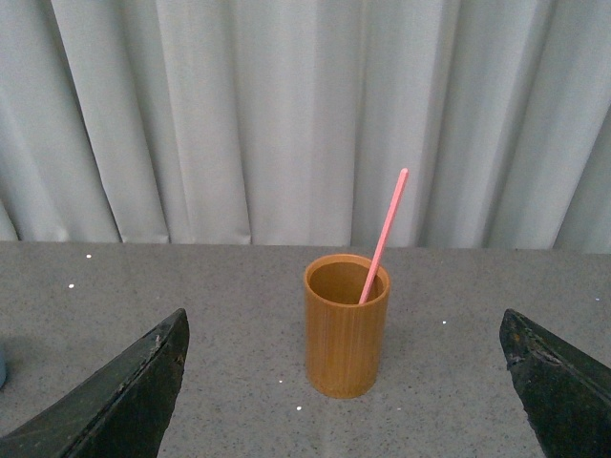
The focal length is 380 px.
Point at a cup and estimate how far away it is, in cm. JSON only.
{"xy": [345, 328], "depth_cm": 34.5}
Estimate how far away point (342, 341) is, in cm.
35.3
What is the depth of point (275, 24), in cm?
49.0
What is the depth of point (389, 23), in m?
0.506
